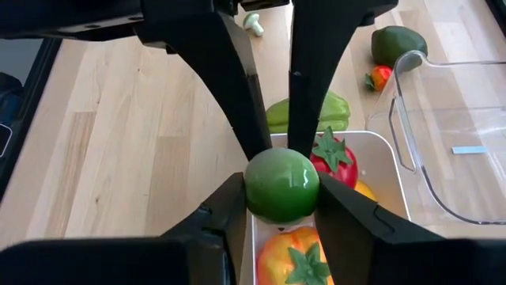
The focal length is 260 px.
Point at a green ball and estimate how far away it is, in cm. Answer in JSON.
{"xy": [281, 180], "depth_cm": 8.9}
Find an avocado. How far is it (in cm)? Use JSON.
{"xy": [396, 39], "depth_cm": 34.4}
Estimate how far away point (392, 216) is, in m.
0.067
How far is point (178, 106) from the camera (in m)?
0.362
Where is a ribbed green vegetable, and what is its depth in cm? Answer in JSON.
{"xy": [334, 114], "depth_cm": 28.9}
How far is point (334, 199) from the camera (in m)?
0.080
